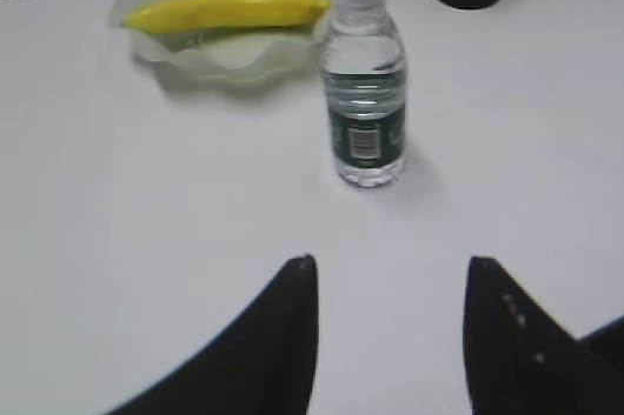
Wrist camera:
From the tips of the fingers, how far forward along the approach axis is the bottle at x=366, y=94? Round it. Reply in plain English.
Looking down the gripper's axis, the fingertips are behind the bottle at x=366, y=94 by 26 centimeters.

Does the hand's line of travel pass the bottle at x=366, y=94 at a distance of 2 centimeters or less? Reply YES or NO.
NO

